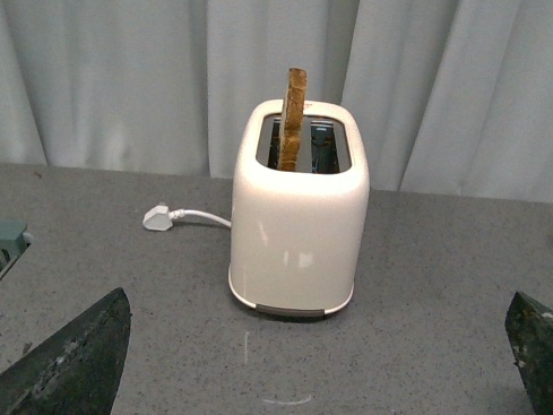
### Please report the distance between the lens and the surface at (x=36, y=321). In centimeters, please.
~46.1 centimeters

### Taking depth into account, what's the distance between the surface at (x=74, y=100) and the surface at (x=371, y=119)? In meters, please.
~0.458 meters

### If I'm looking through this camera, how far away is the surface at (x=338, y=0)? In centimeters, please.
~60.8 centimeters

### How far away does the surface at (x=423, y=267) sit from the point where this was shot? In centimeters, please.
~57.2 centimeters

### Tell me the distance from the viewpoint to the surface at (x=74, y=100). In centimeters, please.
~70.5 centimeters

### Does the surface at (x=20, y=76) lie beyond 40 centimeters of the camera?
Yes

